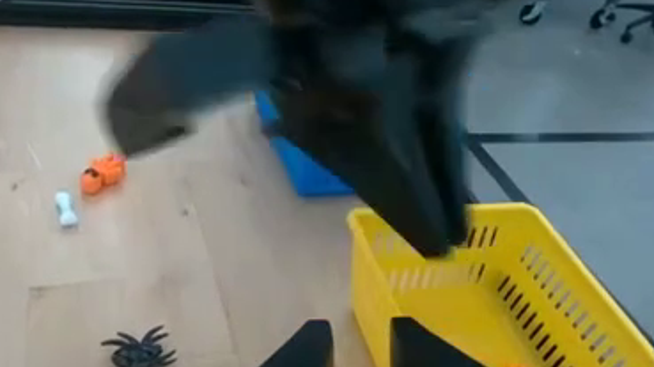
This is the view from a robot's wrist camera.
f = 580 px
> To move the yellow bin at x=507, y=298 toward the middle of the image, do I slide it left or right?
Left
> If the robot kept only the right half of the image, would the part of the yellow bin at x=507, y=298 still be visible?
Yes
